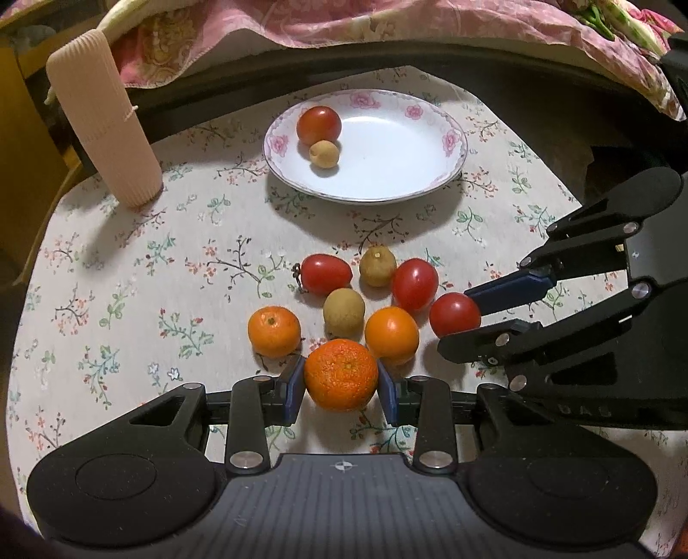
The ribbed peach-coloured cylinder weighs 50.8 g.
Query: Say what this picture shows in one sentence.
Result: A black gripper holds a small orange fruit above a floral-covered table with other small round fruits, while a second black gripper on the right holds a red one.
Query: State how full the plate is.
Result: Mostly empty
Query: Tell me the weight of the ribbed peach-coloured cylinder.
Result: The ribbed peach-coloured cylinder weighs 50.8 g.
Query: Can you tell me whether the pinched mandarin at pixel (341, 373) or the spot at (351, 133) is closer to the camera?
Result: pinched mandarin at pixel (341, 373)
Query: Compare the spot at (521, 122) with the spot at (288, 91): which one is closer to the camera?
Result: spot at (288, 91)
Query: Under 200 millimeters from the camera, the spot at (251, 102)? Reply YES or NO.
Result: NO.
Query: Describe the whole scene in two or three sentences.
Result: A table covered with a white cloth patterned with small flowers holds a group of red, orange and greenish-brown round fruits, with a rose-decorated white plate behind them carrying two more. One black gripper at the bottom pinches an orange fruit and another at the right holds a red one. A ribbed, peach-coloured cylinder is at the upper left, and pink floral fabric lies in the background.
